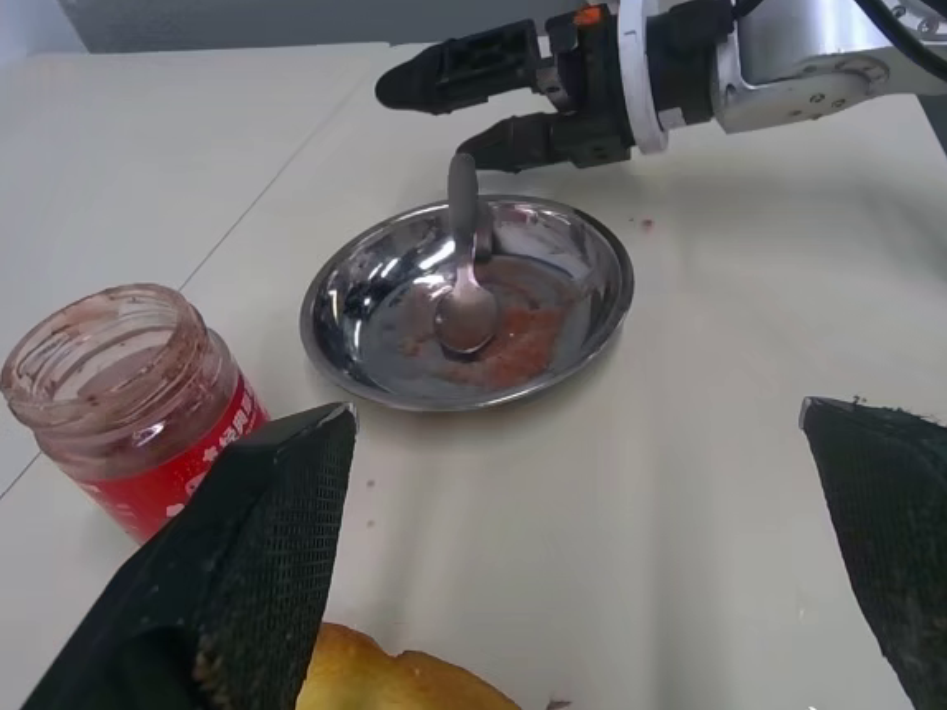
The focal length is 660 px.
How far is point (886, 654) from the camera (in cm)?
7.8
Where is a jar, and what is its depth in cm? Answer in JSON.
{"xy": [129, 392], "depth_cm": 18.2}
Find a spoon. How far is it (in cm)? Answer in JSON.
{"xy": [467, 311], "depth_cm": 29.6}
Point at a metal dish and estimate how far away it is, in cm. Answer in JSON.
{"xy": [558, 273], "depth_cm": 30.2}
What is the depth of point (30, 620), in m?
0.219
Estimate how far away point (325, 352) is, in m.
0.269
